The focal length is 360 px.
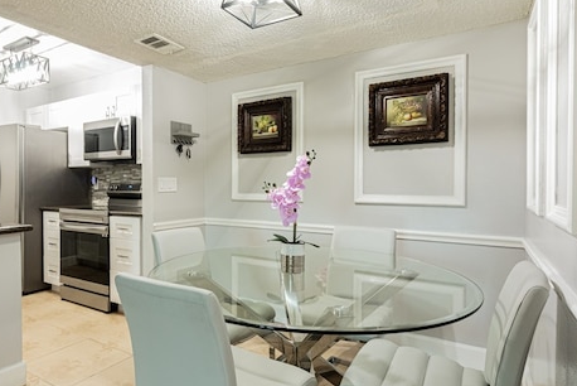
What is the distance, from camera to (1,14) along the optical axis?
194 centimetres

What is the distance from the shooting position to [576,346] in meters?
1.25

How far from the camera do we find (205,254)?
243 centimetres

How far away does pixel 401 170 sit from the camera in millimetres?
2771

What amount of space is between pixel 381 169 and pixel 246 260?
1.27m

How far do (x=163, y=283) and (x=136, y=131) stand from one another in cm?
271

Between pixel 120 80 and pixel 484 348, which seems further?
pixel 120 80

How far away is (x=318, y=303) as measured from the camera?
61.8 inches

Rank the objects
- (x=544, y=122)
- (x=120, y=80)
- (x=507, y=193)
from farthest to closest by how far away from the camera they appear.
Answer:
(x=120, y=80), (x=507, y=193), (x=544, y=122)

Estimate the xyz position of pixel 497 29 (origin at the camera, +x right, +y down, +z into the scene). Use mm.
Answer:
(1325, -1058, 2499)

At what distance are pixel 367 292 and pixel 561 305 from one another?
0.70 meters

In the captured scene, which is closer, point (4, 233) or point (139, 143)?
point (4, 233)

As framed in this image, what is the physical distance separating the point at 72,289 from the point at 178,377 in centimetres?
303

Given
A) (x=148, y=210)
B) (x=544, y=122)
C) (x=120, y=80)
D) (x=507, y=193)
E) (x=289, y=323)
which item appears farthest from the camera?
(x=120, y=80)

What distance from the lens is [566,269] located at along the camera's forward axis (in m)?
1.37

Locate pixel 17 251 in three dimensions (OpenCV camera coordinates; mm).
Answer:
(-1643, 355, 1952)

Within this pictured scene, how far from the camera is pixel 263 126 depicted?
3275 mm

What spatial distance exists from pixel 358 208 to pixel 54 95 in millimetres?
4326

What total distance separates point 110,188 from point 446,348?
3695 mm

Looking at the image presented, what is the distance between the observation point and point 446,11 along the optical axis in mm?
2297

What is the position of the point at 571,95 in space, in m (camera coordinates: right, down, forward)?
(0.90, -0.32, 1.28)

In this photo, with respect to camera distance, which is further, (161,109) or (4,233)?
(161,109)

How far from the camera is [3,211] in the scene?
355 centimetres
